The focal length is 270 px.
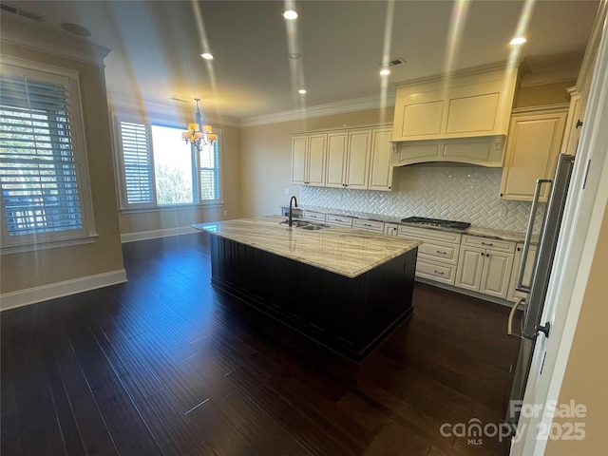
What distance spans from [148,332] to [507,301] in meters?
4.03

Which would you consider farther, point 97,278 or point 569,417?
point 97,278

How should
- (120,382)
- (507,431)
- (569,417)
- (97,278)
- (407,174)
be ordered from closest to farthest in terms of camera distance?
(569,417), (507,431), (120,382), (97,278), (407,174)

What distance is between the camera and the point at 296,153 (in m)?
5.45

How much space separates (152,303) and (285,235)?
1.78 m

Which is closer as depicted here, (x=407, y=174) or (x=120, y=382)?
(x=120, y=382)

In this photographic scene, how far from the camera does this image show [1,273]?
9.44ft

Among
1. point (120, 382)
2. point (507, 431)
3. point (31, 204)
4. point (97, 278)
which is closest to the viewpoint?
point (507, 431)

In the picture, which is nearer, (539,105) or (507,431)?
(507,431)

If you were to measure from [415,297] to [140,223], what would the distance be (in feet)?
18.1

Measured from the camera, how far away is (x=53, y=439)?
155 cm

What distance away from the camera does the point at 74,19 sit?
8.29ft

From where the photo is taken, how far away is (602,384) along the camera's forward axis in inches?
26.2

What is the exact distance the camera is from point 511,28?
2359 mm

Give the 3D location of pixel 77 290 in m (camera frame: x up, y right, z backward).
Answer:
(-0.77, -2.81, -3.37)

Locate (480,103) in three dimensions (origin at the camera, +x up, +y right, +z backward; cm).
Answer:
(149, 210, -325)

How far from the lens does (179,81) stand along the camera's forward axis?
4.06m

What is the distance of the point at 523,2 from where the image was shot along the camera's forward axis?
6.63ft

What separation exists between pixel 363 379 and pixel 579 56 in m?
3.81

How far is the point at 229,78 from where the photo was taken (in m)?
3.86

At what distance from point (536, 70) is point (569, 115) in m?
0.87

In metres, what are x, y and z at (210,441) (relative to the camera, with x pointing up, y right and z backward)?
(-1.22, -0.54, -1.56)

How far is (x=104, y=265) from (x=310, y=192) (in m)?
3.78
